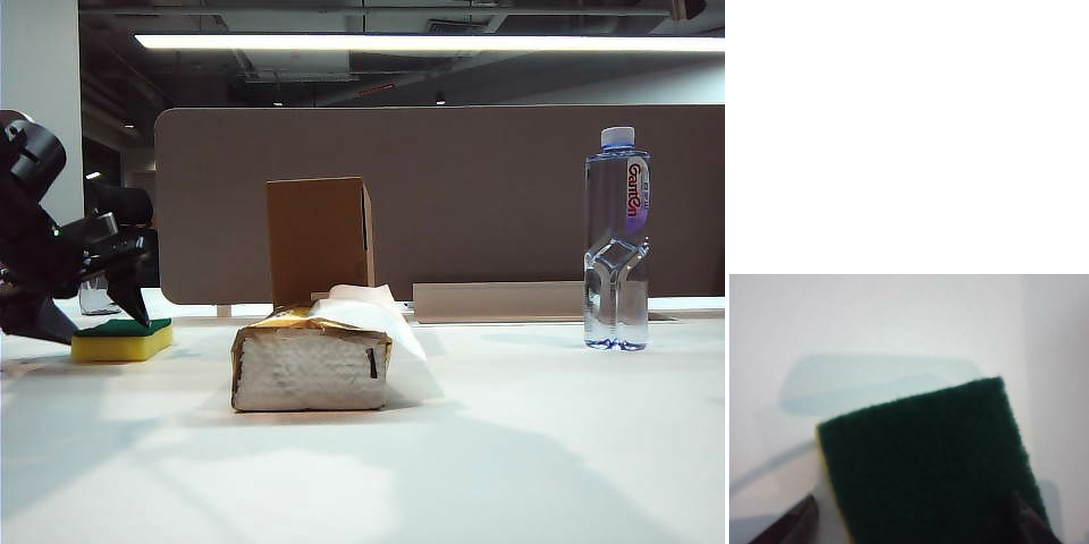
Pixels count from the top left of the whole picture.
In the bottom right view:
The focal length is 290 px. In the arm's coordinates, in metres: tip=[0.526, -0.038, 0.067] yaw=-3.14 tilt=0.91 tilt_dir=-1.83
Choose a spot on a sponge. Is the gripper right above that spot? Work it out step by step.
Sponge: pixel (929, 460)
Going straight down, the gripper lands at: (911, 507)
Offset right in the image ≈ 0.004 m
Offset up in the image ≈ 0.014 m
Image right, in the arm's axes = (cos(yaw), sin(yaw)) = (cos(-3.14), sin(-3.14)) = (-1.000, -0.002)
Image up, in the arm's axes = (-sin(yaw), cos(yaw)) = (0.002, -1.000)
Move = offset right × image right + offset up × image up = 0.004 × (-1.000, -0.002) + 0.014 × (0.002, -1.000) = (-0.004, -0.014) m
New position = tip + move = (0.526, -0.038) + (-0.004, -0.014) = (0.522, -0.052) m
Distance to move = √((-0.004)² + (-0.014)²) = 0.015 m
Lined up (within 0.02 m)? 0.015 < 0.02, so yes
